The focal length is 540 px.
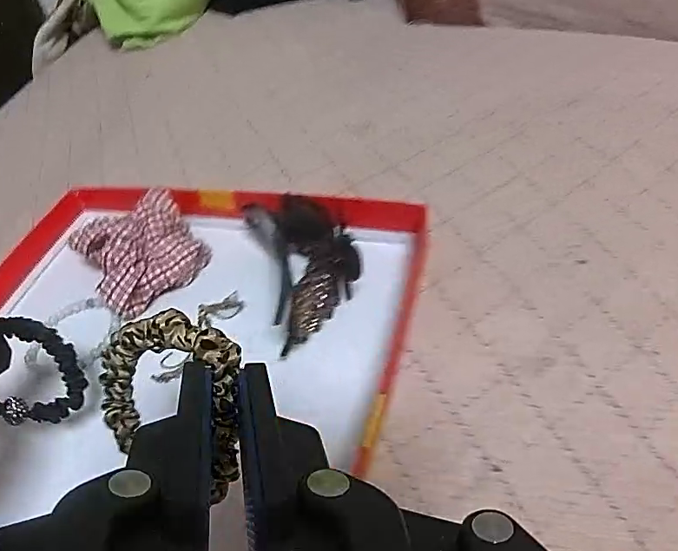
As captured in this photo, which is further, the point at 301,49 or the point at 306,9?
the point at 306,9

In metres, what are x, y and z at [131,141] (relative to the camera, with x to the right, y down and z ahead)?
(-0.191, -0.125, 0.459)

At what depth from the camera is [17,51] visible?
3.059 ft

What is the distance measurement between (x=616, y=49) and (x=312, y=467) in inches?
20.99

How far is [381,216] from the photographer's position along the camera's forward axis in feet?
0.99

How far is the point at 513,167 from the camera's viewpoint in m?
0.35

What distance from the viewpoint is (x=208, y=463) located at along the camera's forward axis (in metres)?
0.09

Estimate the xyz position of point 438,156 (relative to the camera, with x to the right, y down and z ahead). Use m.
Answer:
(0.073, -0.082, 0.368)

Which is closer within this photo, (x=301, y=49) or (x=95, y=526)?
(x=95, y=526)

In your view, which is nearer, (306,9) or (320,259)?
(320,259)

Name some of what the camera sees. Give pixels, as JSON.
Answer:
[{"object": "tray", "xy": [392, 332]}, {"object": "leopard-print scrunchie", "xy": [139, 362]}]

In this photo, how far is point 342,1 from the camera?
60.6 cm

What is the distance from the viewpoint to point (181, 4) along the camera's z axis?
59.6 centimetres

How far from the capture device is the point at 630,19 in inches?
19.05

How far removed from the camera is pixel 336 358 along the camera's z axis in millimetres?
256

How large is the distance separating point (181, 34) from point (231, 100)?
216 mm

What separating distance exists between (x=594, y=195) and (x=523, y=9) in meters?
0.32

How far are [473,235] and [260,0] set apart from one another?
1.563 ft
